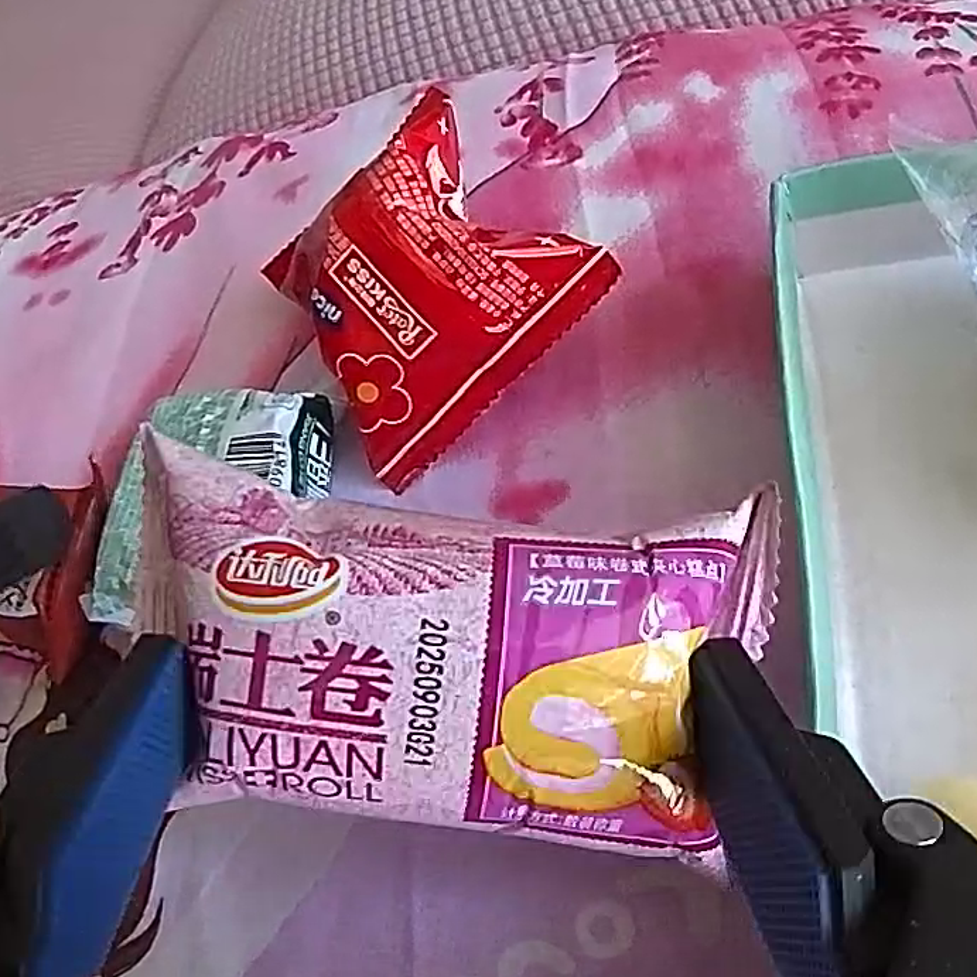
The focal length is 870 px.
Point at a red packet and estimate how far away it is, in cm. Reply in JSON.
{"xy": [427, 310], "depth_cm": 18.9}
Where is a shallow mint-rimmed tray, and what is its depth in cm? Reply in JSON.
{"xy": [795, 409], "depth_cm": 14.4}
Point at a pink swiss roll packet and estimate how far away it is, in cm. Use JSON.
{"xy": [441, 663], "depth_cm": 10.7}
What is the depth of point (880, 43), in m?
0.219
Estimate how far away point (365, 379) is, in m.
0.198
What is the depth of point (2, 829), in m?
0.072
